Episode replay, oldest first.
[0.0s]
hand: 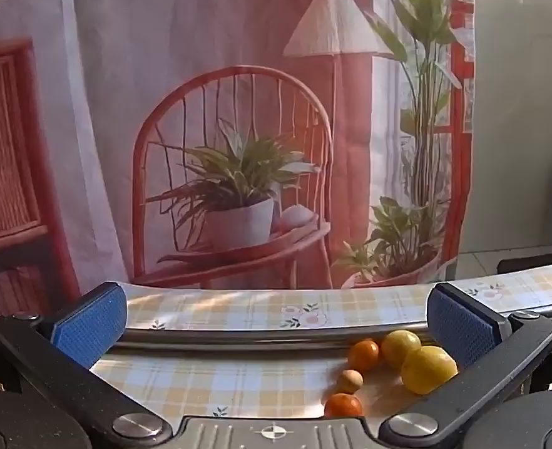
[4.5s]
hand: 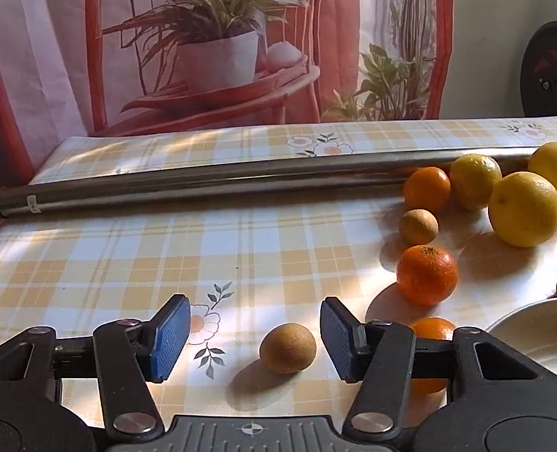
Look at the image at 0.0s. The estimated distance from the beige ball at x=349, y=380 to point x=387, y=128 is 65.6 centimetres.
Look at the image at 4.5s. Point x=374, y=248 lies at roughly 28.5 centimetres from the camera.
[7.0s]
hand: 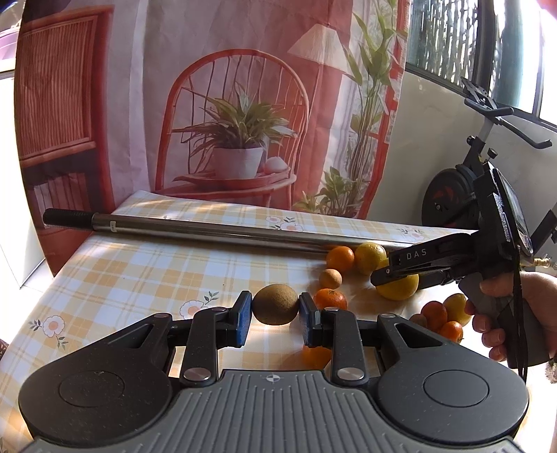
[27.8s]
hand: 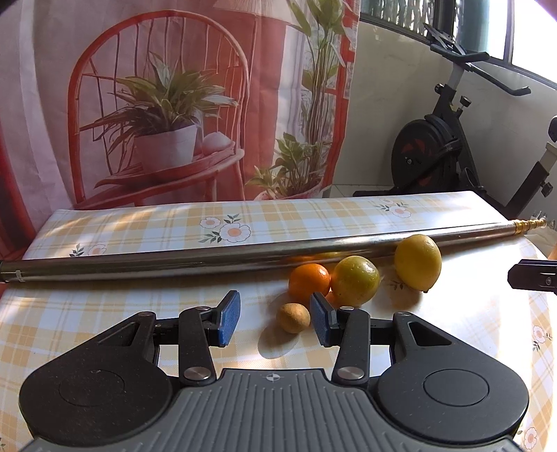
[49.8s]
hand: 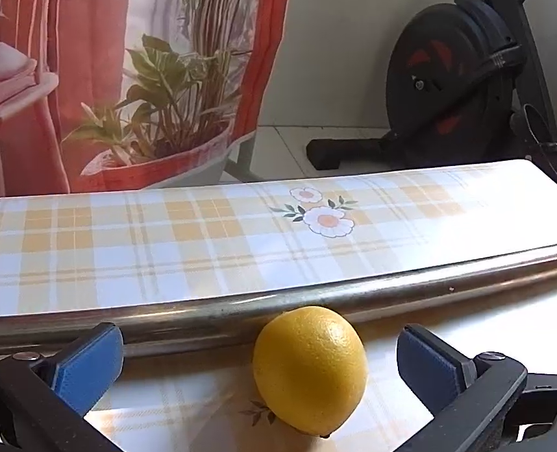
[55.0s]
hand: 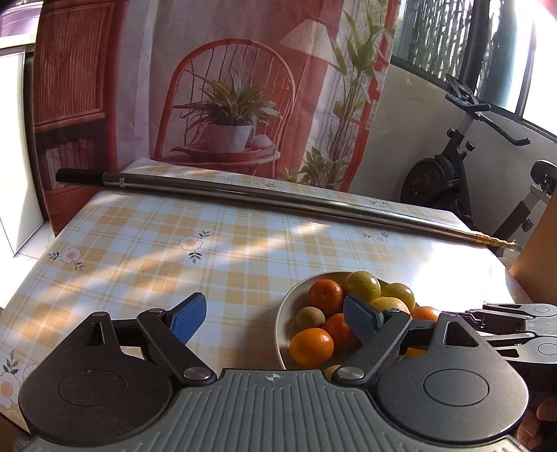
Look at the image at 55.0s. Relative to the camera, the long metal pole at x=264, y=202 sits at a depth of 44.2 centimetres.
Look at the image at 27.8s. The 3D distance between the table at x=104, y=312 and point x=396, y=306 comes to 29.1 centimetres.
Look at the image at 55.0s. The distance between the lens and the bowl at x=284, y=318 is 24.2 centimetres.
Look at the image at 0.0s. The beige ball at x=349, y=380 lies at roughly 49.2 centimetres from the camera.
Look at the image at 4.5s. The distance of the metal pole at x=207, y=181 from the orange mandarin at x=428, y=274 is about 18.7 centimetres.
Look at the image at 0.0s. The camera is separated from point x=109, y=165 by 70.3 centimetres.
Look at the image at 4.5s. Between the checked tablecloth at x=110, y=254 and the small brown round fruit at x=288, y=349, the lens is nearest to the small brown round fruit.
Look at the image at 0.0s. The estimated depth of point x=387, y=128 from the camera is 100.0 centimetres.
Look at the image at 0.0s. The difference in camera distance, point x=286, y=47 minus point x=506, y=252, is -84.9 centimetres.
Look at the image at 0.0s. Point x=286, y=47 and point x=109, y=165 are 37.0 centimetres apart.
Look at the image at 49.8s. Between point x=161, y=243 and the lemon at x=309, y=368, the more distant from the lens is point x=161, y=243.
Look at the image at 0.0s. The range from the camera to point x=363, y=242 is 108.5 centimetres.
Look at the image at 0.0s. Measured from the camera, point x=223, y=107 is 76.9 centimetres away.
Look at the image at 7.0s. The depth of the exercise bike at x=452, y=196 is 111.6 centimetres.
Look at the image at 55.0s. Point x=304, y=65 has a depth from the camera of 68.3 centimetres.
